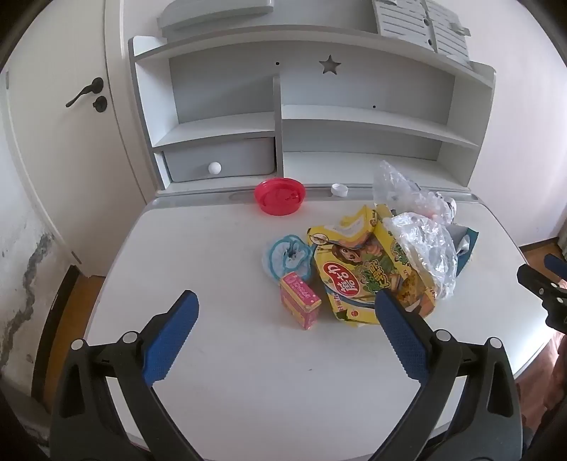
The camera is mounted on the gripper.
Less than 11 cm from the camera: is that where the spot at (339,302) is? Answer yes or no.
No.
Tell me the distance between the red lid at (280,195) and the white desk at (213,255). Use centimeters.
15.5 cm.
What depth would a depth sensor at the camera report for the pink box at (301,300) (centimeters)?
18.2 cm.
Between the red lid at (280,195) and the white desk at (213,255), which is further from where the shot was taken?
The red lid.
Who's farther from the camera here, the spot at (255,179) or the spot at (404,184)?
The spot at (255,179).
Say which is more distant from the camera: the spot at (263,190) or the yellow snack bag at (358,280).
The spot at (263,190).
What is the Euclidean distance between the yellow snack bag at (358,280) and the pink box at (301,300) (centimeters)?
6.4 cm.
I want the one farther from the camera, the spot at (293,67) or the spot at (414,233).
The spot at (293,67).
